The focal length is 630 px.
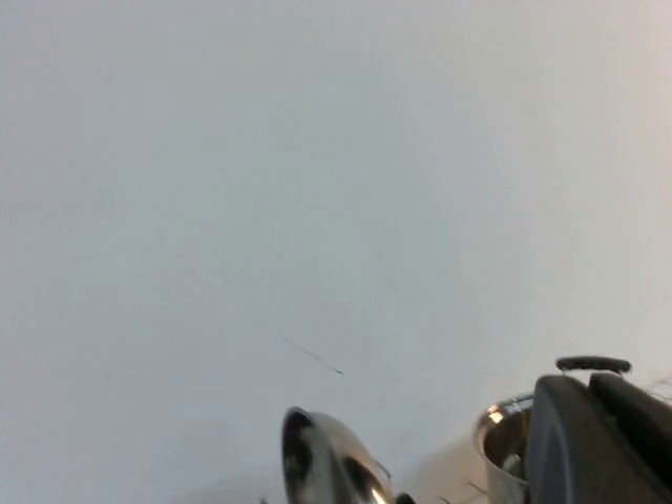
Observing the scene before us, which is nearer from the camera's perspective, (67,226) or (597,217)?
(67,226)

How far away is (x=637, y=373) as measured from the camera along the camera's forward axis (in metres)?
0.946

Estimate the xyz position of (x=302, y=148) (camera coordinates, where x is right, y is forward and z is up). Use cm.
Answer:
(-3.3, 60.7, 10.3)

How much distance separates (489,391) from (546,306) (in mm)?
138

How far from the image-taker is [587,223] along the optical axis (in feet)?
2.742

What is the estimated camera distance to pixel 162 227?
21.68 inches

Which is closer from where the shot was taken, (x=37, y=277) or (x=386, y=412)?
(x=37, y=277)

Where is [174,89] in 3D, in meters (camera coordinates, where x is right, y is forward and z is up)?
(-0.138, 0.537, 0.140)

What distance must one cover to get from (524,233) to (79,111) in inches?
20.81

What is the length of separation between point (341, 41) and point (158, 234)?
9.98 inches

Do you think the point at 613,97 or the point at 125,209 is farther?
the point at 613,97

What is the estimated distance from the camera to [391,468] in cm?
71.8

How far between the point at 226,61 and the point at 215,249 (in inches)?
6.64

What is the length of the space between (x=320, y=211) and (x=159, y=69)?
19.9 centimetres

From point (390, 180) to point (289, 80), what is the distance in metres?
0.152

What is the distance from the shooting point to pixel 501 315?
0.788m

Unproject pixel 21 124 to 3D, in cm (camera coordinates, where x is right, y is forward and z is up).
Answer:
(-23.5, 47.3, 9.7)

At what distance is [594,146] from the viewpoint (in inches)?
32.40

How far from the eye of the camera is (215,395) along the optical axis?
0.601 meters

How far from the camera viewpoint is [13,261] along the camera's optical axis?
0.485 meters

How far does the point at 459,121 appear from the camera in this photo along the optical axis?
2.304 feet
